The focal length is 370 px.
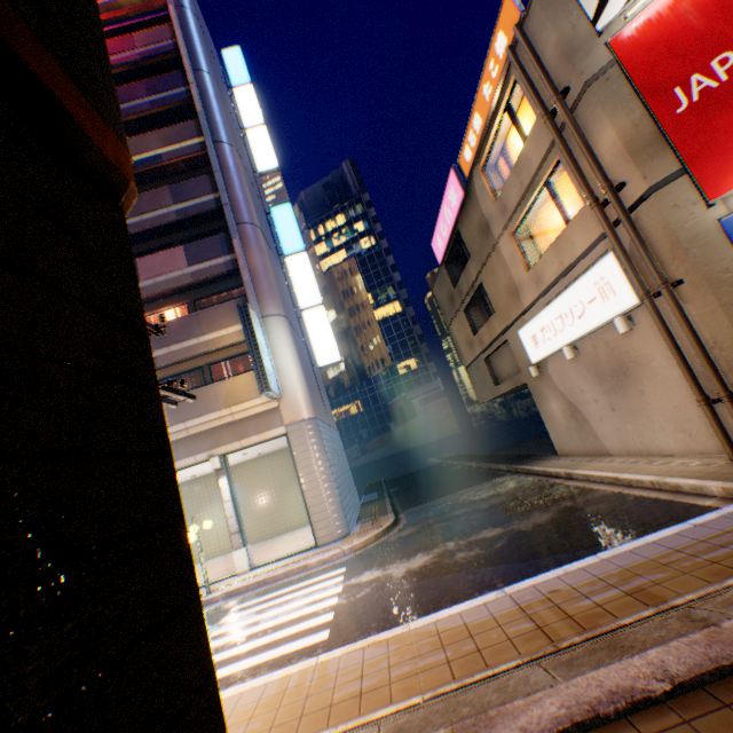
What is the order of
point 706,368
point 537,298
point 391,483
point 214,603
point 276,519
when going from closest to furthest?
point 706,368
point 214,603
point 537,298
point 276,519
point 391,483

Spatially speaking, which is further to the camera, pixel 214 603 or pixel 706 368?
pixel 214 603

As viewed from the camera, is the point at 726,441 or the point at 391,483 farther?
the point at 391,483

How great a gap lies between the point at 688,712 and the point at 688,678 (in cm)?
26

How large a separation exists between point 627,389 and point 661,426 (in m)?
1.24

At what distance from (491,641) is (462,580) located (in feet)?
8.60

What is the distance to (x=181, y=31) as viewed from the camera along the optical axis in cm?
1853

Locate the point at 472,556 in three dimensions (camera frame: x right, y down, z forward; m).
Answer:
(2.24, 4.00, 7.74)

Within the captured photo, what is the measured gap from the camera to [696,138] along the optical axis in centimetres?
718

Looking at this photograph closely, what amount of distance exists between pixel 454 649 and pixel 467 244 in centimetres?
1640

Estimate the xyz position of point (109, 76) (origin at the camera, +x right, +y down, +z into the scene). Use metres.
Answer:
(-2.00, -2.26, 2.85)

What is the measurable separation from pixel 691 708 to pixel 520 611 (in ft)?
7.71

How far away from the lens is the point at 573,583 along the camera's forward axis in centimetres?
488

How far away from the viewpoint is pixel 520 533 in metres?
8.13

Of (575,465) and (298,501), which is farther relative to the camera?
(298,501)

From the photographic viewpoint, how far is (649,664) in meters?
2.84

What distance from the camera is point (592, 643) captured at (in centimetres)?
354

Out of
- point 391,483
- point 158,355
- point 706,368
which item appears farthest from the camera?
point 391,483

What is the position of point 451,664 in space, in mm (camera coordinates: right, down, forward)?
(944, 3301, 4055)

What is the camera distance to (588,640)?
3.67m

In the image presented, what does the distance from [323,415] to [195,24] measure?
21404mm

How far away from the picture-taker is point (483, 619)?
476 centimetres

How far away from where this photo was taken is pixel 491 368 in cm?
2012
